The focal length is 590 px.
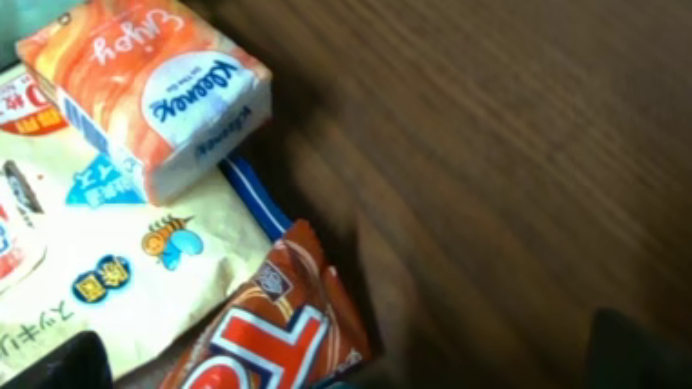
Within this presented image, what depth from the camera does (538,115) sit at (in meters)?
0.237

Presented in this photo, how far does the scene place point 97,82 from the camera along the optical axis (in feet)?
0.587

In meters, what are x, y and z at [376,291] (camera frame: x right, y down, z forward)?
(0.011, 0.035, 0.214)

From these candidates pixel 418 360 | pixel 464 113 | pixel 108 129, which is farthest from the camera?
pixel 464 113

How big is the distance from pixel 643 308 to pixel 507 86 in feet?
0.320

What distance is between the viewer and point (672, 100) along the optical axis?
0.241 metres

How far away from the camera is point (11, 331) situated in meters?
0.176

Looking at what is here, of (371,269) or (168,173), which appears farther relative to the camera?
(371,269)

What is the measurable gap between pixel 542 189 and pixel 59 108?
177 mm

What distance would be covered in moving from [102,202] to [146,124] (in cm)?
3.3

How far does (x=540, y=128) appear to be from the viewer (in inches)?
9.28

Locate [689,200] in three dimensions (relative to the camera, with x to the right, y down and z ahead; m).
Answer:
(0.132, 0.002, 0.228)

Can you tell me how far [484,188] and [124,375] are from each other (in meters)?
0.144

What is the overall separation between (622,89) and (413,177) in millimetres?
96

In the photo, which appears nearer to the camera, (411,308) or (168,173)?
(168,173)

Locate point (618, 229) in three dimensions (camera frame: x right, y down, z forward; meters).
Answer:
(0.102, 0.013, 0.224)

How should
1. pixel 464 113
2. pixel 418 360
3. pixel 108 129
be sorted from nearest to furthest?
pixel 108 129
pixel 418 360
pixel 464 113

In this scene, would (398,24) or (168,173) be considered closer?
(168,173)

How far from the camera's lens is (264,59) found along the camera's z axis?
0.797 ft

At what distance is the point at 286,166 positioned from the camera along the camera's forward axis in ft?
0.748

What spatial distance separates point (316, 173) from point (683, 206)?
141mm

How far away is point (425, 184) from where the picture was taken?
0.745ft

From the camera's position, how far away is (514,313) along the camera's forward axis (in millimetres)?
213
